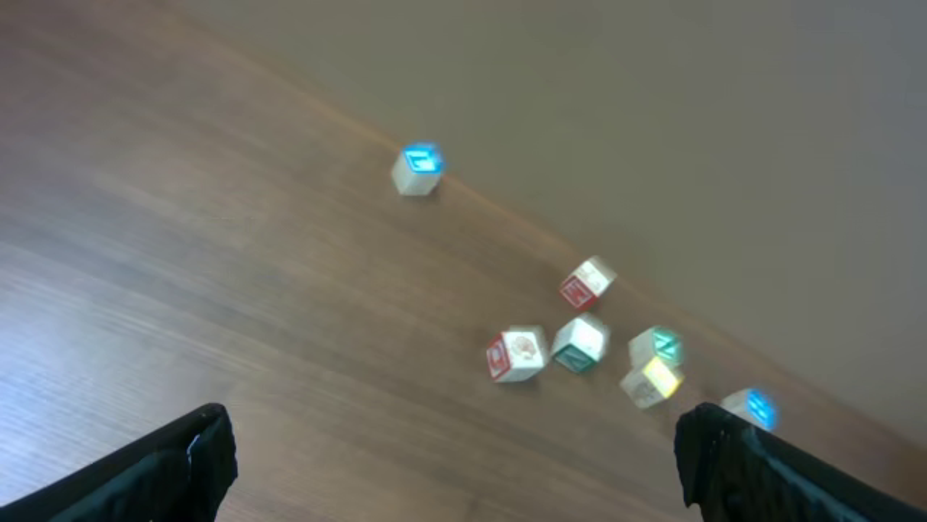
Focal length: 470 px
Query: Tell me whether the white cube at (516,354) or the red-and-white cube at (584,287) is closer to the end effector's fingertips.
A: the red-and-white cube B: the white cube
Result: B: the white cube
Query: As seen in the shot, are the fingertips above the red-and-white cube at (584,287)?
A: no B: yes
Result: A: no
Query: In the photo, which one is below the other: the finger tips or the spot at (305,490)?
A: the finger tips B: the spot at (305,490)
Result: B: the spot at (305,490)
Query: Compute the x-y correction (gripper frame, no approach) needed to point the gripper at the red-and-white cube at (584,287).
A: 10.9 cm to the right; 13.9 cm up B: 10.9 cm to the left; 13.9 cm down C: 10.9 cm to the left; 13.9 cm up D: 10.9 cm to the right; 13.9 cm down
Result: D: 10.9 cm to the right; 13.9 cm down
